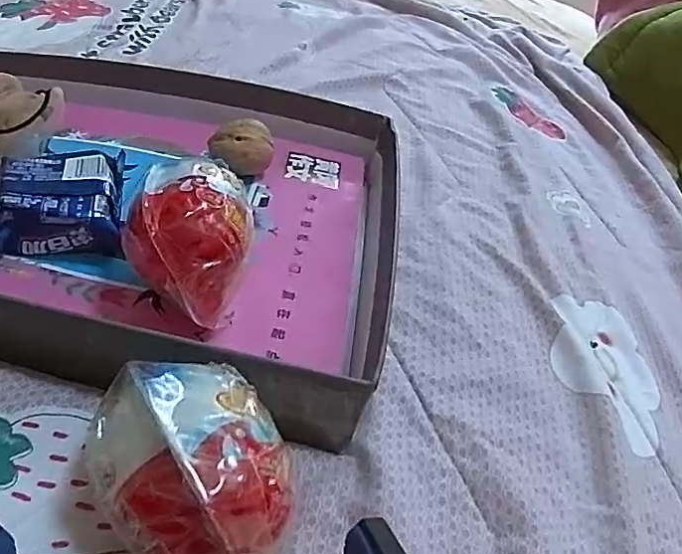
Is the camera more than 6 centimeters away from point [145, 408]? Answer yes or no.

Yes.

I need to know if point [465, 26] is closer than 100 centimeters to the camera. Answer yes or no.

Yes.

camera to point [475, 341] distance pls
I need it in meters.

0.27 meters or so.

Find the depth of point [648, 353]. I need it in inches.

Estimated at 12 inches.

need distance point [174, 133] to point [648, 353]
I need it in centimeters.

approx 30 centimeters

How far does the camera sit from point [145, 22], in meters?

0.51 meters or so.

